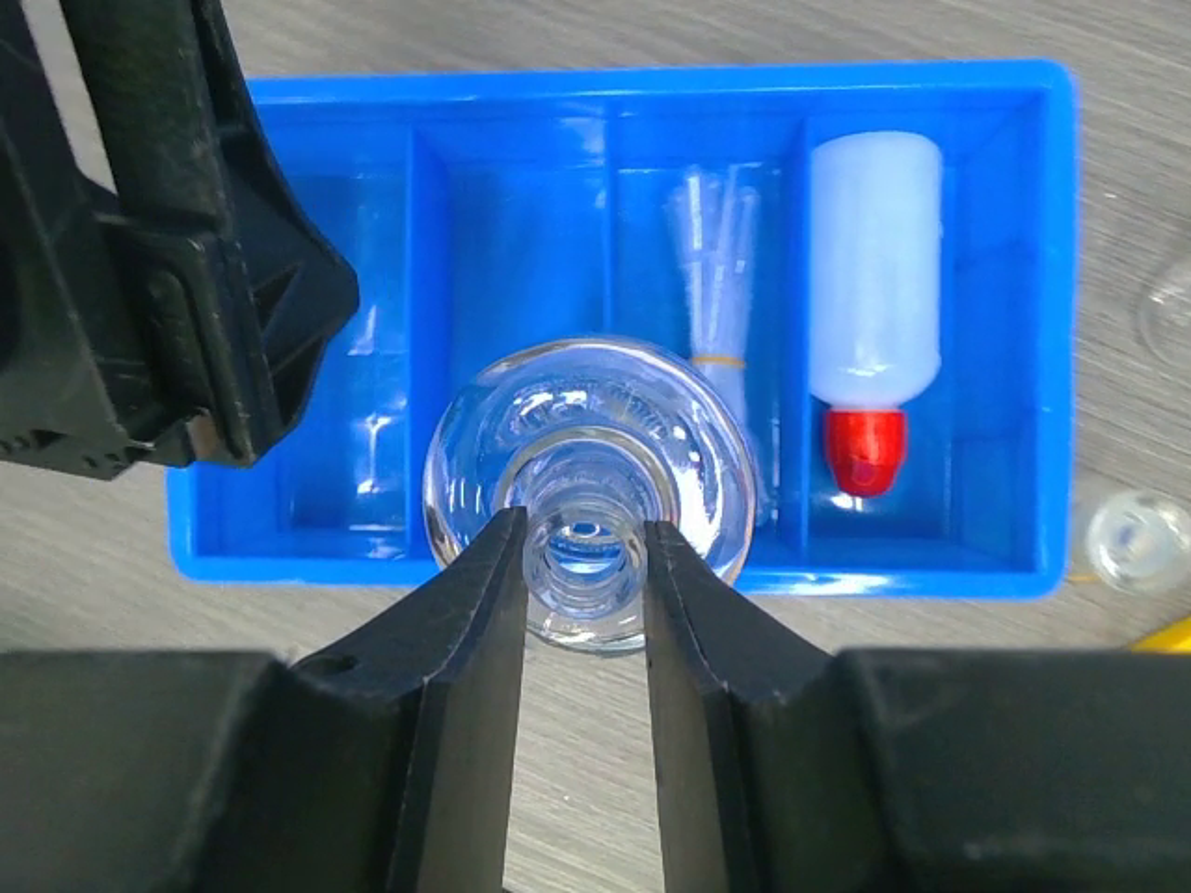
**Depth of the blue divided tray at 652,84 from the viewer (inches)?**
The blue divided tray at 652,84 sits about 10.8 in away.

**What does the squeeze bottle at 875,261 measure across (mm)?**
Maybe 54 mm.

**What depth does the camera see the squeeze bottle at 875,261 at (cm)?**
I'd say 29.6 cm.

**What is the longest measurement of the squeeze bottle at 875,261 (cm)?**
Maybe 15.2 cm.

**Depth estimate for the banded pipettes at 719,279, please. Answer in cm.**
I'd say 32.6 cm.

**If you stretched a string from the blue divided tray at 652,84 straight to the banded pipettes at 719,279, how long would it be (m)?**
They're about 0.088 m apart.

